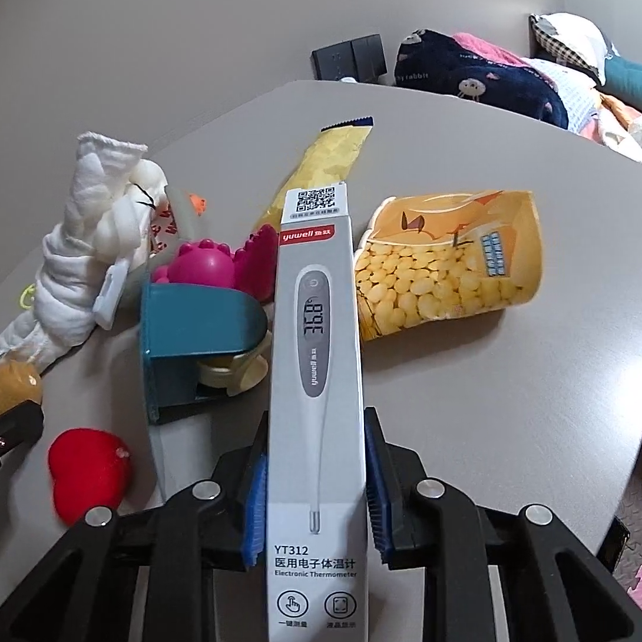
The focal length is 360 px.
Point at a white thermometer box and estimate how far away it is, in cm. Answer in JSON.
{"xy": [318, 300], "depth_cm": 10.9}
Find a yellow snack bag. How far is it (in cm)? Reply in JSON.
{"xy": [447, 265], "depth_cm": 13.0}
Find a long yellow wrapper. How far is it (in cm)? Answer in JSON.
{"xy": [324, 165], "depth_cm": 21.4}
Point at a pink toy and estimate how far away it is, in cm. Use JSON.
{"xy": [206, 265], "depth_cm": 15.3}
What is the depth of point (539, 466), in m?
0.111
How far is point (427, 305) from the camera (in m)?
0.128
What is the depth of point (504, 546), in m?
0.061
